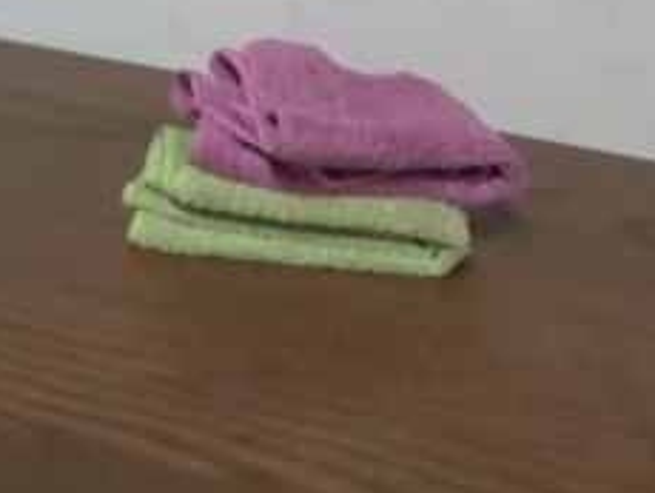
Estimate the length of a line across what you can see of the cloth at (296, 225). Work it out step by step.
Physical size ≈ 15.6 cm
Edge pixels: (136, 179), (451, 270)
Size in the image = √((451 − 136)² + (270 − 179)²) = 328 px
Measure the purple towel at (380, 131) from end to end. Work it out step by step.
Physical size ≈ 16.9 cm
Edge pixels: (175, 97), (518, 154)
Size in the image = √((518 − 175)² + (154 − 97)²) = 348 px
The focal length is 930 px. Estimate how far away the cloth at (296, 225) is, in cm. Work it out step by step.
Distance = focal length × physical size / size in the image = 930 × 15.6 / 328 = 44.2 cm
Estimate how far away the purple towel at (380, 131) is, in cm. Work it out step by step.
Distance = focal length × physical size / size in the image = 930 × 16.9 / 348 = 45.2 cm
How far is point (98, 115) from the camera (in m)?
0.566
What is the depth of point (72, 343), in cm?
38.0
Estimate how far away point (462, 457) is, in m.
0.353
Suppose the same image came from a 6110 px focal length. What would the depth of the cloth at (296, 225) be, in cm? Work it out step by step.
Distance = focal length × physical size / size in the image = 6110 × 15.6 / 328 = 290.6 cm
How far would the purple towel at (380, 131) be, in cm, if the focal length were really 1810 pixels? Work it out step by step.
Distance = focal length × physical size / size in the image = 1810 × 16.9 / 348 = 87.9 cm
